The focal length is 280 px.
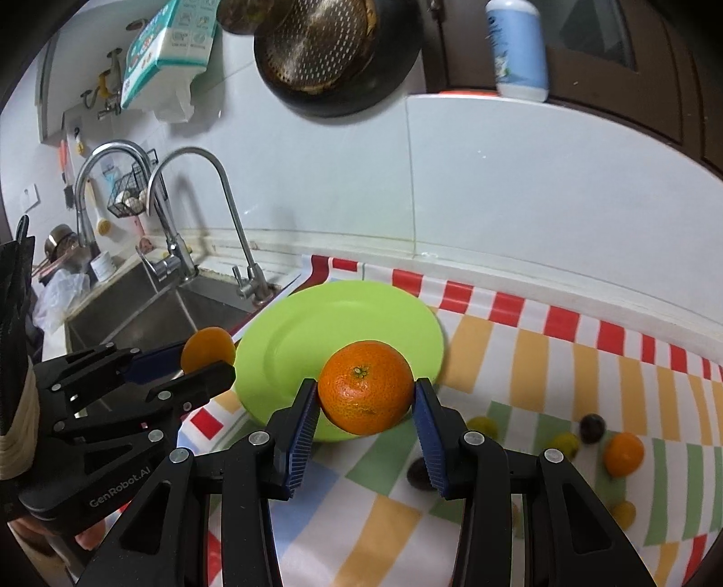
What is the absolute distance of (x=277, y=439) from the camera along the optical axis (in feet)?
0.248

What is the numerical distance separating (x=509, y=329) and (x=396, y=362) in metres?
0.232

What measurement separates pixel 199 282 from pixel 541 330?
0.599 metres

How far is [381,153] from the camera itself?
28.8 centimetres

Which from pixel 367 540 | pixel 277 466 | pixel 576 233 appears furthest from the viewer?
pixel 576 233

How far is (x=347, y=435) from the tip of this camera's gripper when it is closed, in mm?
89

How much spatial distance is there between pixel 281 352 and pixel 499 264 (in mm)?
270

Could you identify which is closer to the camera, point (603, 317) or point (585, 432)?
point (585, 432)

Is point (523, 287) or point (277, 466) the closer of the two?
point (277, 466)

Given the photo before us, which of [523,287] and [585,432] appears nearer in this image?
[585,432]

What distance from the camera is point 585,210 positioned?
0.210m

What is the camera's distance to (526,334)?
0.275 meters

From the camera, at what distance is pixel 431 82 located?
9.91 inches

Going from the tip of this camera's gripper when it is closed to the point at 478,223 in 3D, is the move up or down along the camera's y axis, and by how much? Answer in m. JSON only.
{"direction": "up", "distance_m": 0.136}

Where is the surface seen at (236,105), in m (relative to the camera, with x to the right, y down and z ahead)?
(-0.204, -0.324, 0.315)

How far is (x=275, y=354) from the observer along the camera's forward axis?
0.950 feet

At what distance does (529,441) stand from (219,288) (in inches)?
20.35

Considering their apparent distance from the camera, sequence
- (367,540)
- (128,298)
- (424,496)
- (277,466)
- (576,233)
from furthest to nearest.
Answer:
(128,298) > (576,233) > (424,496) > (367,540) > (277,466)

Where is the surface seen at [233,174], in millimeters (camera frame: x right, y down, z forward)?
(-234, -243, 411)

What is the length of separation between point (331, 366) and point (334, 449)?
0.129m

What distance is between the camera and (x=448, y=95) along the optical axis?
212 millimetres

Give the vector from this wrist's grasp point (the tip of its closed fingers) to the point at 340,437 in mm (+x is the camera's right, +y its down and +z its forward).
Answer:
(-20, 59, 65)

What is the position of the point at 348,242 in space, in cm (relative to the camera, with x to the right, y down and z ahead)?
(-2.4, -9.8, 39.0)

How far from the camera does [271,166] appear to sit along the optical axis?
368 mm

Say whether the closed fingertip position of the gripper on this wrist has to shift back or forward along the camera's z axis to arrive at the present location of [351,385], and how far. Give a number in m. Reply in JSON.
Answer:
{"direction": "back", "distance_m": 0.028}

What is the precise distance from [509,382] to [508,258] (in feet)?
0.480

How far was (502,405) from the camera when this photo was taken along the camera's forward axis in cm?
21.5
